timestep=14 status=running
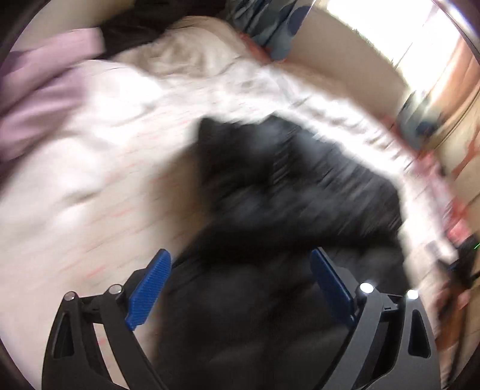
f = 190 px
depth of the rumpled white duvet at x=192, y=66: 43 centimeters
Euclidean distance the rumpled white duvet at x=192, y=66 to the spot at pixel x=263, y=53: 45 centimeters
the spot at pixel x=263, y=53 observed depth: 66 centimeters
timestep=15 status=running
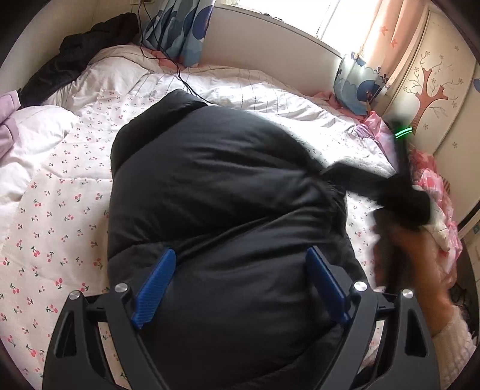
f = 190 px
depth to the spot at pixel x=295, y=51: 84 centimeters
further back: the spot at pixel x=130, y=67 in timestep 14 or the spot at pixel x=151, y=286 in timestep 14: The spot at pixel x=130, y=67 in timestep 14
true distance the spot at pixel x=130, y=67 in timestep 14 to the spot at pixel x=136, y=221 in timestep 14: 34 centimeters
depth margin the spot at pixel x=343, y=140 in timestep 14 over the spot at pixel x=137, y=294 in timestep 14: 48 centimeters
